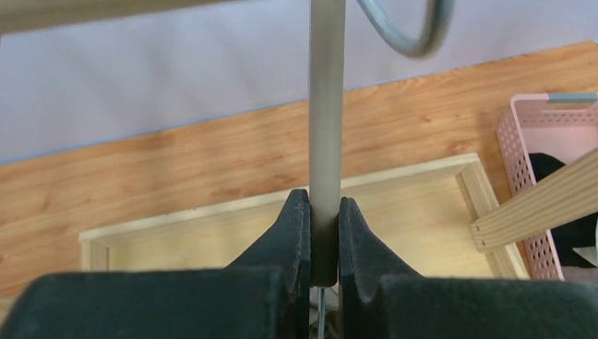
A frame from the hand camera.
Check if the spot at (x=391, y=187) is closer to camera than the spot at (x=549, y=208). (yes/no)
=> no
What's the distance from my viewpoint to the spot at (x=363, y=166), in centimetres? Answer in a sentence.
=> I'd estimate 63.1 cm.
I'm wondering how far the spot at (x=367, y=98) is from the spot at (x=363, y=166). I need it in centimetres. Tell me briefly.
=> Close to 13.0 cm.
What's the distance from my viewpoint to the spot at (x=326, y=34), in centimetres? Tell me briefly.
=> Maybe 11.3 cm.
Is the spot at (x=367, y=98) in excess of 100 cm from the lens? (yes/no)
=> no
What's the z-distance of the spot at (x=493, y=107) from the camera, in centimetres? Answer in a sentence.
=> The camera is 66.7 cm from the spot at (x=493, y=107).
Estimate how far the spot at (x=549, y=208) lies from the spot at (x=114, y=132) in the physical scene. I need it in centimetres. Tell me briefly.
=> Roughly 61.1 cm.
